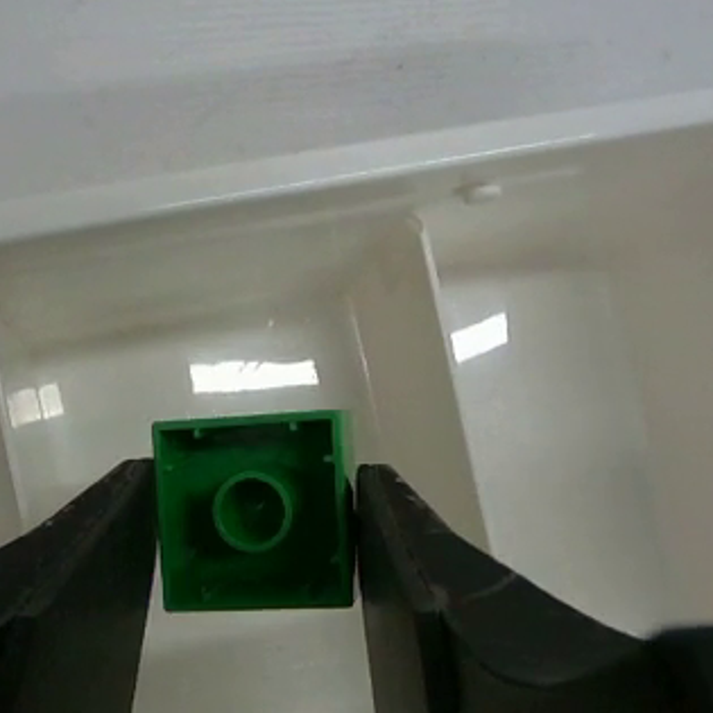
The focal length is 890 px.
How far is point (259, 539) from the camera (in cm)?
13.9
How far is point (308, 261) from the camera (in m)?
0.195
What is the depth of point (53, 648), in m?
0.083
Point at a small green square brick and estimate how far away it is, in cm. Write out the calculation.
Location: (250, 485)
Opposite edges: (249, 416), (257, 608)
Apparent size = √((257 − 249)² + (608 − 416)²) = 192 px
Physical size ≈ 3.1 cm
Depth = focal length × physical size ÷ apparent size = 890 × 3.1 ÷ 192 = 14.4 cm
